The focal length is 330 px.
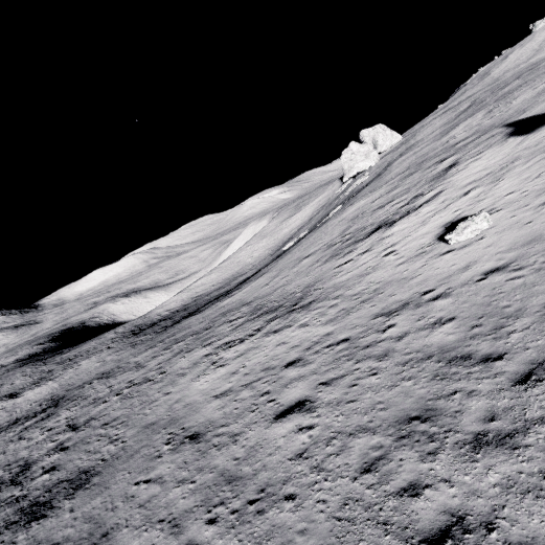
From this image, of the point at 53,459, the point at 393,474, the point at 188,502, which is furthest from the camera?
the point at 53,459

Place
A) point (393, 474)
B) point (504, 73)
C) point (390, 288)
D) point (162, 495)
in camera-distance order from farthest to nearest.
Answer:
point (504, 73) → point (390, 288) → point (162, 495) → point (393, 474)

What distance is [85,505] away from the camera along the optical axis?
12.5 metres

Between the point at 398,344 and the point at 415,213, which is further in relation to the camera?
the point at 415,213

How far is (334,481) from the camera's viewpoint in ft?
26.2

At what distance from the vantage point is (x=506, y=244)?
13.1 metres

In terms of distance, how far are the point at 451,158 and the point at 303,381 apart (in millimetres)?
23819

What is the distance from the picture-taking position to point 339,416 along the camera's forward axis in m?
9.90

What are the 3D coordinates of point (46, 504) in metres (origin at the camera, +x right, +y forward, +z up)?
(-9.75, 13.95, -10.01)

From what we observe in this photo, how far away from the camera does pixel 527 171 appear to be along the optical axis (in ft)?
57.0

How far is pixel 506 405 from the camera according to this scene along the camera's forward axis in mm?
7455

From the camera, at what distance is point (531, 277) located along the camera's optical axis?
10746mm

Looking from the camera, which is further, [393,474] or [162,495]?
[162,495]

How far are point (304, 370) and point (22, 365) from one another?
84.2 m

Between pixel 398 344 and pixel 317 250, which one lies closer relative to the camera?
pixel 398 344

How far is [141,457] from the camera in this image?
45.2 feet

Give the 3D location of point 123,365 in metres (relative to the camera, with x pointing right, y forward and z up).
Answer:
(-15.06, 33.20, -9.43)

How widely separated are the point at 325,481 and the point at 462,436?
3.29 metres

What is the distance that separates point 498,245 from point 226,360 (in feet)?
46.2

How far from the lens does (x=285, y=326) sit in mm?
18645

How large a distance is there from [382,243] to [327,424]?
546 inches

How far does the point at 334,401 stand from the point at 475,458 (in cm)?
443

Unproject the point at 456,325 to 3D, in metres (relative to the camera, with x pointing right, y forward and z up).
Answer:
(5.77, 10.74, -1.69)
